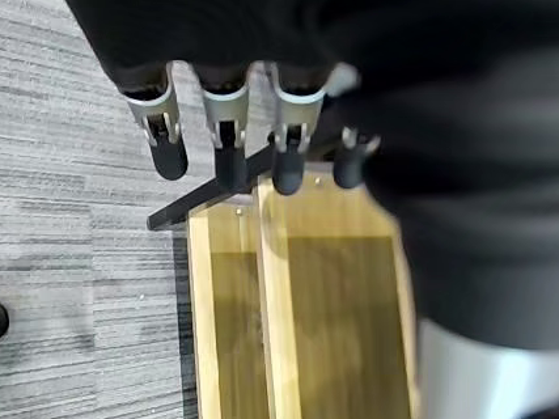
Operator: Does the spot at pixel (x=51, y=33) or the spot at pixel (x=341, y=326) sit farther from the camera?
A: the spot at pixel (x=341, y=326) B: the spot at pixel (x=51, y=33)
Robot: B
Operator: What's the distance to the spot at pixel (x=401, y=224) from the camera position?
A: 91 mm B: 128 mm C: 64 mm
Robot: C
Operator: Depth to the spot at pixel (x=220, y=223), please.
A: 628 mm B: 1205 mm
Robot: A
